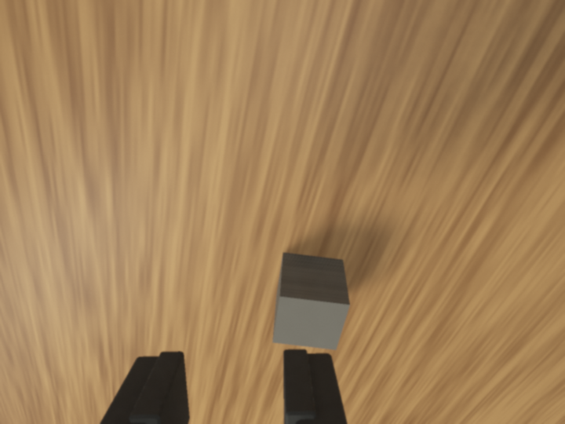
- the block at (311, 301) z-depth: 12.8 centimeters.
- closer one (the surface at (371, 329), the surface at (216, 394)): The surface at (371, 329).
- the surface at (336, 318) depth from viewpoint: 13.1 centimeters.
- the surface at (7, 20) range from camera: 10.7 centimeters.
